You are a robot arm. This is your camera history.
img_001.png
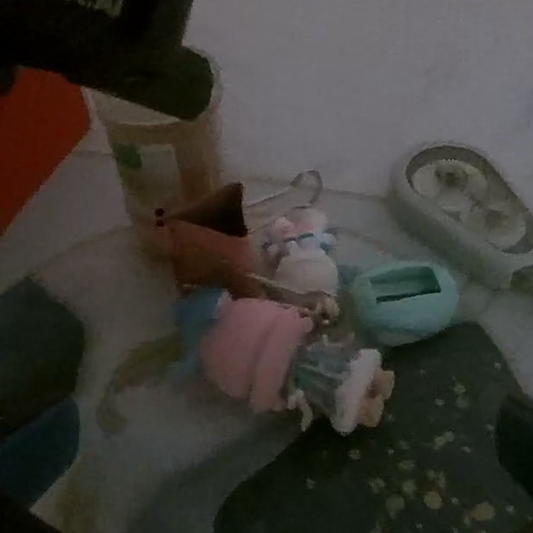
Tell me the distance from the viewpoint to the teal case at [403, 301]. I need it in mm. ~211 millimeters.
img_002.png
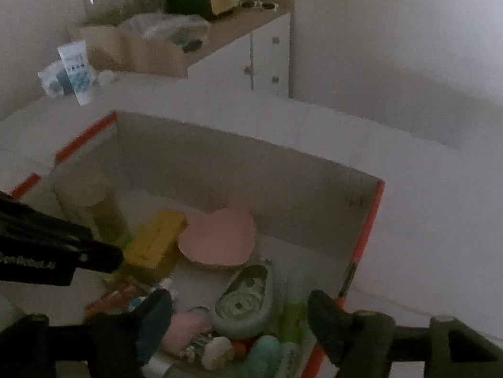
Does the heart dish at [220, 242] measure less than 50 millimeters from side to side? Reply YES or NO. NO.
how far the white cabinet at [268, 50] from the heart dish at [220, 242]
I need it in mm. ~794 millimeters.
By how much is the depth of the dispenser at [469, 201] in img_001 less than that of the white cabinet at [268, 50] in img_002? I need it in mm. 691 millimeters.
